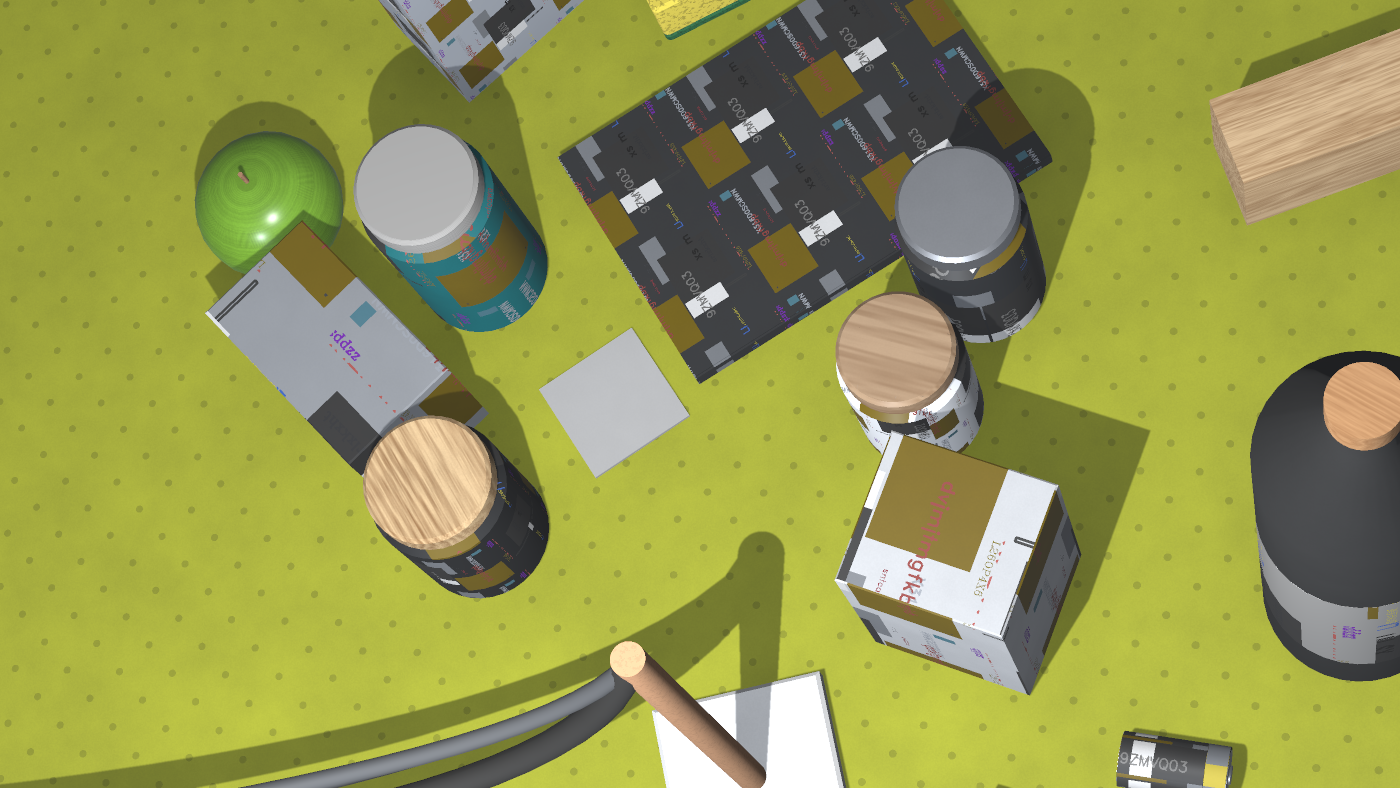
So how far away from us is the bottle located at column 1332, row 514 in this picture, in m?
=> Around 1.19 metres.
So how far away from us is the point at column 1284, row 163 in this picture, in m?
=> Around 1.44 metres.
So how far away from us is the box located at column 960, row 561 in this picture, in m?
=> Around 1.34 metres.
So how far away from us is the point at column 324, row 211 in this picture, in m?
=> Around 1.54 metres.
So how far away from us is the jar located at column 450, row 227 in this picture, in m?
=> Around 1.43 metres.
So how far away from us is the point at column 552, row 193 in this picture, in m?
=> Around 1.57 metres.
